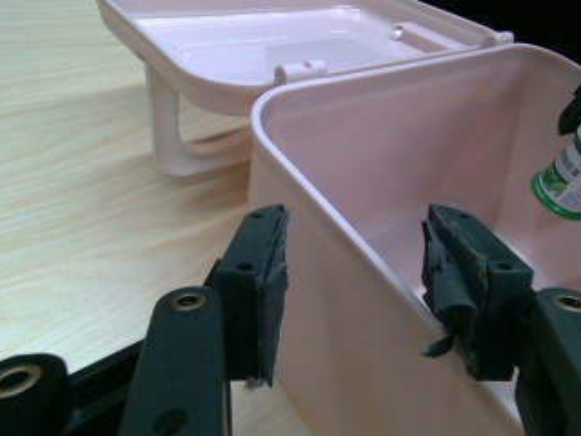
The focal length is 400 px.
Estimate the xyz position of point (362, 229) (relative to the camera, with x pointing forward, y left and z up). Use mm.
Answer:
(265, -49, -8)

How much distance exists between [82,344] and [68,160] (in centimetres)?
13.4

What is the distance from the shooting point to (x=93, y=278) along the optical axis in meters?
0.220

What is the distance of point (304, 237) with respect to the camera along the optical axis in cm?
11.1

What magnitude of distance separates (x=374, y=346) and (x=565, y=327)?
0.048 metres

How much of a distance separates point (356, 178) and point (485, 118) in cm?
10.9

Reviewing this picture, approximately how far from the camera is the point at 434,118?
23.0cm

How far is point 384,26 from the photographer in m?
0.306

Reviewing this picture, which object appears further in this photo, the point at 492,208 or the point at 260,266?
the point at 492,208

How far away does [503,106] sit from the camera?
9.94 inches

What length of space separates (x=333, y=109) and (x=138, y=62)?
26.6 cm

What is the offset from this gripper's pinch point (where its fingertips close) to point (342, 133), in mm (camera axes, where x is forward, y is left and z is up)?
(78, -6, 49)

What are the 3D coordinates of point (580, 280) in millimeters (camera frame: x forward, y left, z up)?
(253, -199, -43)

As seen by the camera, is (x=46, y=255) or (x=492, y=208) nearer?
(x=46, y=255)

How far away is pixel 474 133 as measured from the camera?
26.3cm

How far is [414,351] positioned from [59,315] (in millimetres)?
186

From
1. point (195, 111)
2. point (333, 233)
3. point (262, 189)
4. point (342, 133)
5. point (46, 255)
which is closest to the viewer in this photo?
point (333, 233)

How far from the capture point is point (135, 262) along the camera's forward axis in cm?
23.1

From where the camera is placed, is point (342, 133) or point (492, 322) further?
point (342, 133)

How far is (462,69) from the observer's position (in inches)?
8.40

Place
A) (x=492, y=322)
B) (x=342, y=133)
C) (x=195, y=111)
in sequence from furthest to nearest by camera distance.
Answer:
(x=195, y=111) → (x=342, y=133) → (x=492, y=322)

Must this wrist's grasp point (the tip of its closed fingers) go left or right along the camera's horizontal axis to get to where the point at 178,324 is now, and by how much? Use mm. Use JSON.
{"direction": "left", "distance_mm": 37}

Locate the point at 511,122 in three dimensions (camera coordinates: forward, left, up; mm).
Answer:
(259, -152, 66)

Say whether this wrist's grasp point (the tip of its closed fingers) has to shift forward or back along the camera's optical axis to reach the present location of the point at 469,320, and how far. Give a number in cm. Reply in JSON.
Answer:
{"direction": "back", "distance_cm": 4.0}

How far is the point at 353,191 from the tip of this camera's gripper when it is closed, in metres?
0.122

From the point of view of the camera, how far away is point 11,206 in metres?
0.243

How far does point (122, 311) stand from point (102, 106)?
183 mm
